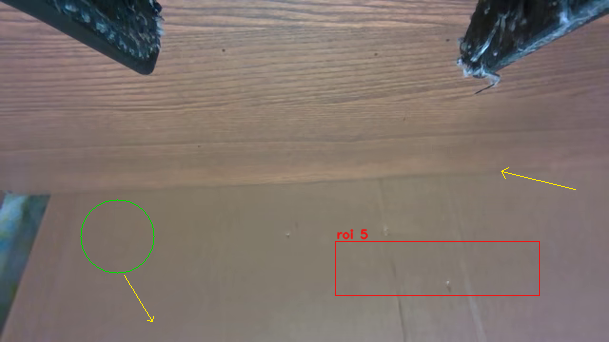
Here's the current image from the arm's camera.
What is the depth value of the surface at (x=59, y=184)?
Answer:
56.2 centimeters
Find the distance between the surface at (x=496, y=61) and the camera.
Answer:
7.9 centimeters
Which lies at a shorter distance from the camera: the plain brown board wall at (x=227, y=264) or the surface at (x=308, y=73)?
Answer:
the surface at (x=308, y=73)
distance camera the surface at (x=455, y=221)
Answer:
61.6 centimeters
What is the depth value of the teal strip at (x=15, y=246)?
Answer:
55.8 centimeters
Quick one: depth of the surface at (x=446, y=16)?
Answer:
30.0 centimeters
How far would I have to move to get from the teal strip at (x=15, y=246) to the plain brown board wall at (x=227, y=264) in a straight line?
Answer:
38.8 centimeters
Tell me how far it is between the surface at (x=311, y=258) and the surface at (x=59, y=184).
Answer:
48.3 centimeters
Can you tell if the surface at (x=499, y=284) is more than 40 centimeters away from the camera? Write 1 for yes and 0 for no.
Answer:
1
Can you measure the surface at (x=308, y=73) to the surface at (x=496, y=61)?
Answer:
29.4 centimeters
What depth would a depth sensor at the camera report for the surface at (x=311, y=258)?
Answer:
57.5 centimeters
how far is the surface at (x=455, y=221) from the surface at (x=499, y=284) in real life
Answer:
13.4 centimeters
